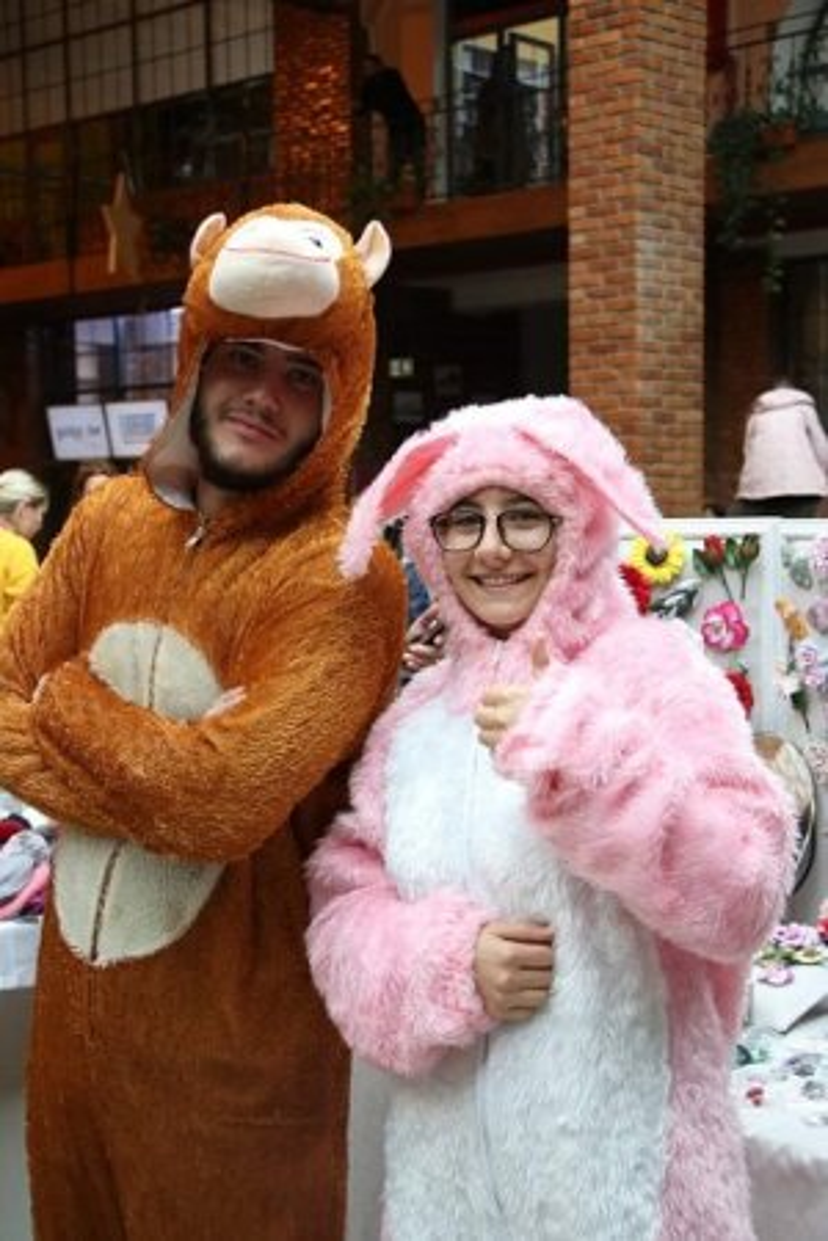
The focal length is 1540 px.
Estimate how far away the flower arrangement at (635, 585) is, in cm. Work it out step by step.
Edges: (622, 562), (647, 613)
Actual size ~ 10.0 cm
Size in pixels = sqrt((647 - 622)**2 + (613 - 562)**2) = 57 px
Distance = focal length * actual size / size in pixels = 1540 * 10.0 / 57 = 270.2 cm
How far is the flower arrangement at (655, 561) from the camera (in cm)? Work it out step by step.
Edges: (625, 560), (687, 560)
Actual size ~ 11.0 cm
Size in pixels = 687 - 625 = 62 px
Distance = focal length * actual size / size in pixels = 1540 * 11.0 / 62 = 273.2 cm
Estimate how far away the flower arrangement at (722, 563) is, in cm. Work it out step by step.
Edges: (693, 554), (759, 554)
Actual size ~ 11.9 cm
Size in pixels = 759 - 693 = 66 px
Distance = focal length * actual size / size in pixels = 1540 * 11.9 / 66 = 277.7 cm
